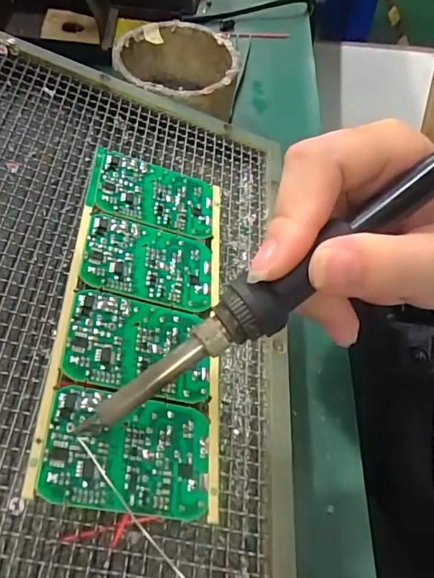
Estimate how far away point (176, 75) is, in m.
0.32
